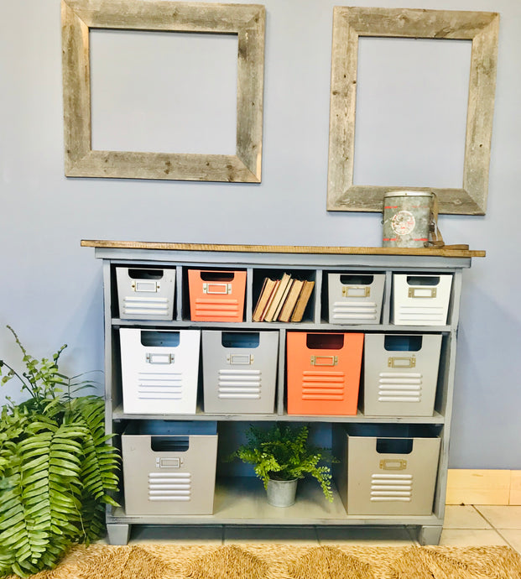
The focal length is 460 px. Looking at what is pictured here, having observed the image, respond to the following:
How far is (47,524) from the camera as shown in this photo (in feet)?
4.82

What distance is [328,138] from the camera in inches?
77.5

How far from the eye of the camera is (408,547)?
1711 mm

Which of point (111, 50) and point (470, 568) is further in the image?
point (111, 50)

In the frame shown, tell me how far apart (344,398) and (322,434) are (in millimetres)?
460

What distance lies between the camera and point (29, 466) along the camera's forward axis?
1506 millimetres

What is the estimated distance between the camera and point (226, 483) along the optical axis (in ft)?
6.41

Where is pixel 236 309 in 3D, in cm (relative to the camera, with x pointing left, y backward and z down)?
(9, -164, 7)

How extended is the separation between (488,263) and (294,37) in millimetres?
1288

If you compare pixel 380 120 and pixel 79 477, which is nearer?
pixel 79 477

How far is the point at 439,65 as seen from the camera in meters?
1.96

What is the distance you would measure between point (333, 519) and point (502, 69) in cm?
197

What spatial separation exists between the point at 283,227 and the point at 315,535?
1253mm

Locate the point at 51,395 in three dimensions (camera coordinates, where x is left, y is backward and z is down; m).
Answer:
(0.85, -1.88, 0.43)

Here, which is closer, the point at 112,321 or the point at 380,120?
the point at 112,321

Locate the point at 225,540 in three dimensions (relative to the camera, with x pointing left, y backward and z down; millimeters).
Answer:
(133, -1736, 949)

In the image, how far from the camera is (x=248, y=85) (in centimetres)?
192

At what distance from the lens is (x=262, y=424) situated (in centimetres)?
204

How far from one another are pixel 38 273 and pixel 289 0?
1567 mm

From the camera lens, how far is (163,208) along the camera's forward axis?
198 cm

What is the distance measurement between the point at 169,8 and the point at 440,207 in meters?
1.41
